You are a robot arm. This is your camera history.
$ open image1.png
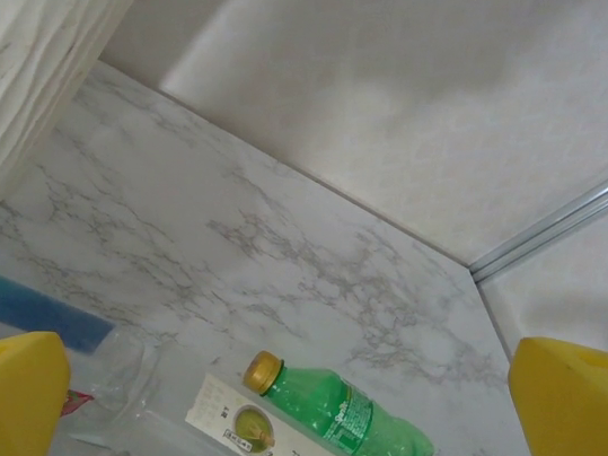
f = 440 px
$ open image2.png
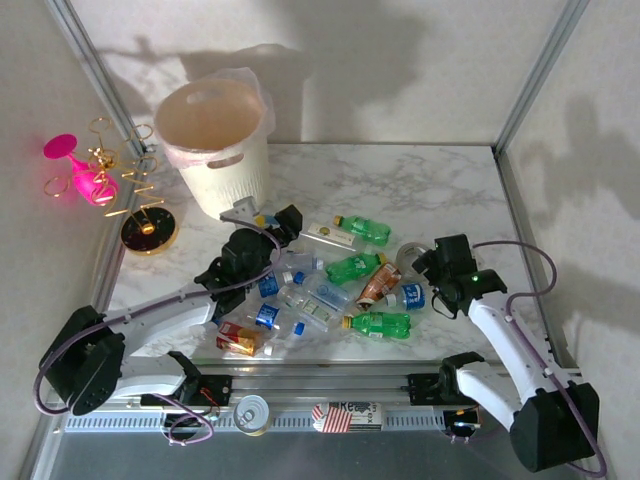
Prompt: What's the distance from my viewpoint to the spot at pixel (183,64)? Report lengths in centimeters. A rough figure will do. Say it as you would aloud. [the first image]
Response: forty-nine centimetres

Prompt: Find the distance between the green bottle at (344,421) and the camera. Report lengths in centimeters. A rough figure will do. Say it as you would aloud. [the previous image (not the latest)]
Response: thirty-two centimetres

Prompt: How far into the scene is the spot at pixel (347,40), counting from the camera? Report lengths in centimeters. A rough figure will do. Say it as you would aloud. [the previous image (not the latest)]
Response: forty-nine centimetres

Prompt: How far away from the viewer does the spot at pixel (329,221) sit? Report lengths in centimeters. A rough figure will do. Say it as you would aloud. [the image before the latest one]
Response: fifty-nine centimetres

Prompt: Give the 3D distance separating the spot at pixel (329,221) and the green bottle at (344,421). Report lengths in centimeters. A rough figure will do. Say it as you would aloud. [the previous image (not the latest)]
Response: thirty-one centimetres

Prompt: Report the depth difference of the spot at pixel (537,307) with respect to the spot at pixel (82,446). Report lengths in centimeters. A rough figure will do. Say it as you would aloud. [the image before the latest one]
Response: fifty-six centimetres

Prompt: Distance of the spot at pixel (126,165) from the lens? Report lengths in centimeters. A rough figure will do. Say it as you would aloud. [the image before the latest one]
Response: forty centimetres

